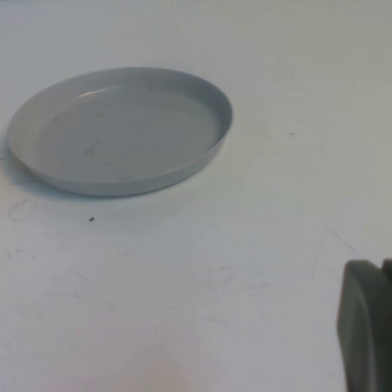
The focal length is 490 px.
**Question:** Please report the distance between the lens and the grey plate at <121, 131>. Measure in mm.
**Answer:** 424mm

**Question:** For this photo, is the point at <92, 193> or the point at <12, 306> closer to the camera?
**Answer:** the point at <12, 306>

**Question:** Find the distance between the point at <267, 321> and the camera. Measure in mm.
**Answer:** 275mm

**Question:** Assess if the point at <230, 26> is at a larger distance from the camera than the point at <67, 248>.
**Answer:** yes

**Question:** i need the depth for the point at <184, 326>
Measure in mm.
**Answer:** 272mm

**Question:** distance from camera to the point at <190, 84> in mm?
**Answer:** 468mm

